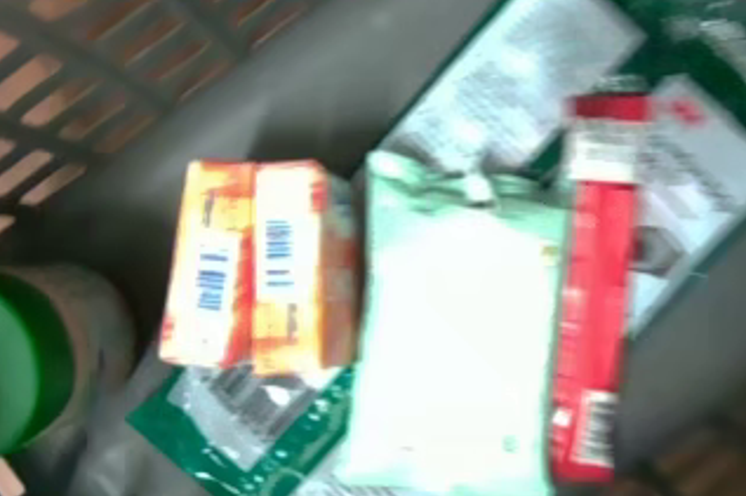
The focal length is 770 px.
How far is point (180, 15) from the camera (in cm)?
24.7
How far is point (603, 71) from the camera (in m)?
0.307
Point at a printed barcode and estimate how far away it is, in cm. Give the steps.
Pixel: (596, 438)
Endpoints: (592, 463), (595, 390)
Size in pixels = √((595 − 592)² + (463 − 390)²) = 73 px
Physical size ≈ 3.1 cm
Distance = focal length × physical size / size in pixels = 770 × 3.1 / 73 = 32.7 cm
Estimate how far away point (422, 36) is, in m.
0.317
